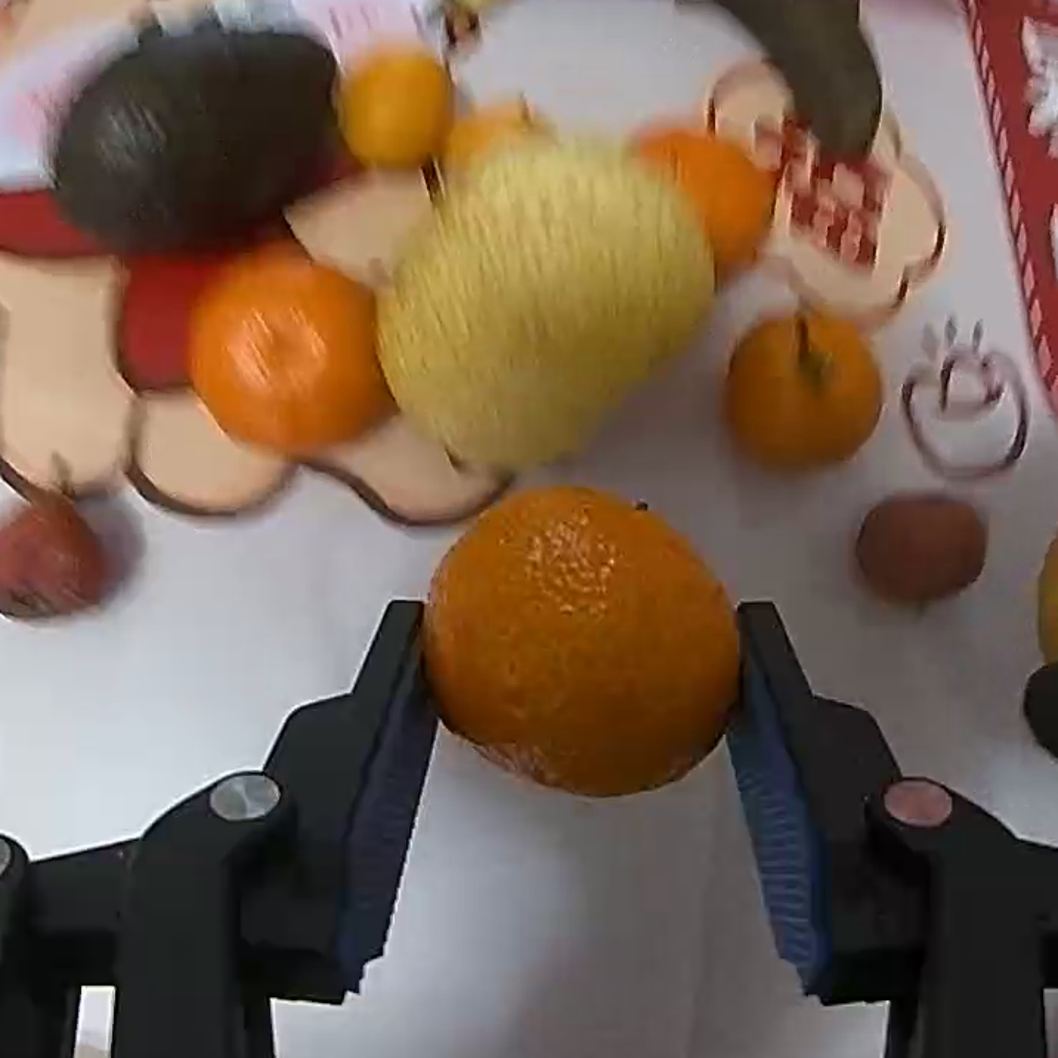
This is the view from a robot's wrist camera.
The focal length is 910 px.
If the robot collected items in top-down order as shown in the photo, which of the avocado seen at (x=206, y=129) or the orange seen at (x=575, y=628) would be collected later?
the orange
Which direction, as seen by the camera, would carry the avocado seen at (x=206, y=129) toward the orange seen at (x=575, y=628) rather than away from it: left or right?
right
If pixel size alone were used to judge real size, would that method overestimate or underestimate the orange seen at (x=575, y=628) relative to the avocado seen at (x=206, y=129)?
overestimate
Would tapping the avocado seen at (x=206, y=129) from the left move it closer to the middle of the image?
yes
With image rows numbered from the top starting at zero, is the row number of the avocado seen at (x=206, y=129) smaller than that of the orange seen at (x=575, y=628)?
yes
